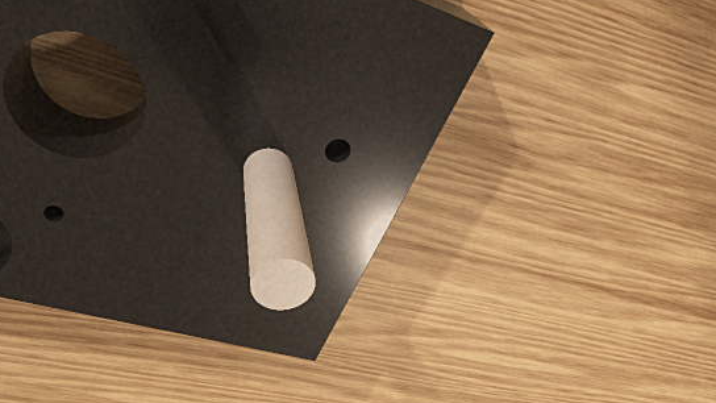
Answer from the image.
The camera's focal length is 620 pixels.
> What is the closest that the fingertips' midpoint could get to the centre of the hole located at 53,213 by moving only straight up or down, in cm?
About 6.3 cm.
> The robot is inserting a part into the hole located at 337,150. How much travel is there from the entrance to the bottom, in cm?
About 0.7 cm.
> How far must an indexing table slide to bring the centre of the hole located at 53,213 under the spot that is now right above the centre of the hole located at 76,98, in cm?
About 4.3 cm.
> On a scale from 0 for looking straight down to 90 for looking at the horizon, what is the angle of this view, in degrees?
About 34°.
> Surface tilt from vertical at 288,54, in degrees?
About 90°.
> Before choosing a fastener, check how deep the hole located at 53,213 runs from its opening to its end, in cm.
About 0.6 cm.
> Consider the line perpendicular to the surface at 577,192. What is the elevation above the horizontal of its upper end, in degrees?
About 90°.
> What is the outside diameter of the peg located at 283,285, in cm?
About 1.6 cm.
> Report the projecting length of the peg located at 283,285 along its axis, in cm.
About 6.0 cm.
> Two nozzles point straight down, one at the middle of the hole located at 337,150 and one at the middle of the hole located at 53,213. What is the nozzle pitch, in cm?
About 9.6 cm.
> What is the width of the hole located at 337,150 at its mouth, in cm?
About 0.9 cm.
